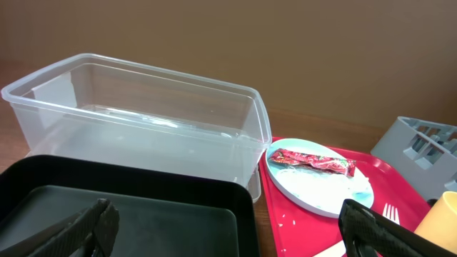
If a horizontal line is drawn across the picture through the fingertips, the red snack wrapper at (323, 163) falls above it.
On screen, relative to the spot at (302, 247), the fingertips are higher.
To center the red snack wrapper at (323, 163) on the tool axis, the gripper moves 15.8 cm right and 15.0 cm down.
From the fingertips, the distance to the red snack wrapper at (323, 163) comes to 33.2 cm.
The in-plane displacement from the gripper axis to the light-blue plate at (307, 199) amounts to 12.1 cm right and 18.1 cm down.
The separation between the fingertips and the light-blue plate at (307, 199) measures 29.6 cm.
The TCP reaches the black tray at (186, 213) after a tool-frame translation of 5.2 cm left, 15.0 cm down and 14.2 cm forward.
